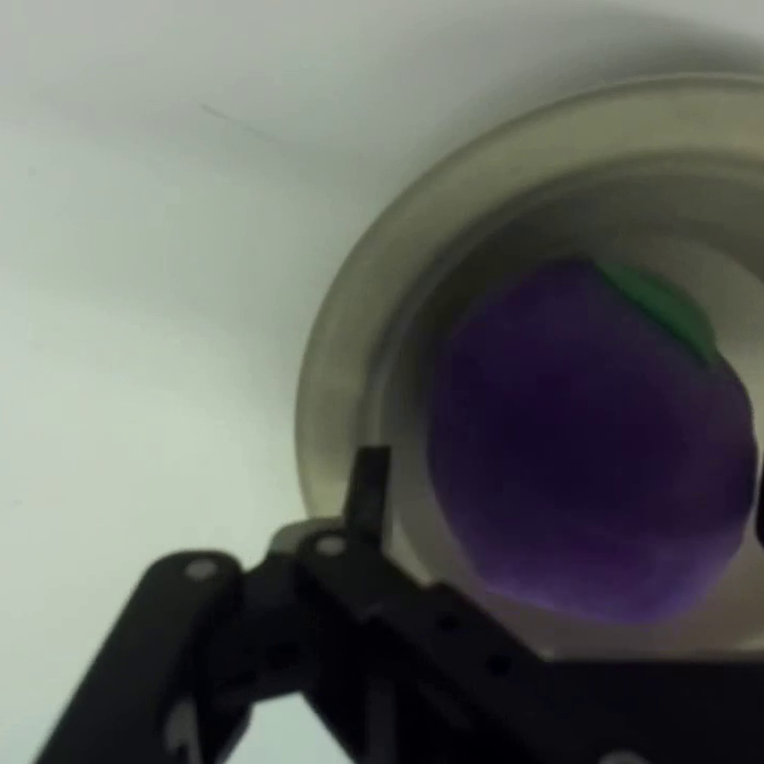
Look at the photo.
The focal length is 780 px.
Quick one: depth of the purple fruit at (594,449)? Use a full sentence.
The distance from the camera to the purple fruit at (594,449) is 14.9 centimetres.
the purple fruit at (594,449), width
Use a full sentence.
Width-wise, the purple fruit at (594,449) comes in at 7.0 centimetres.
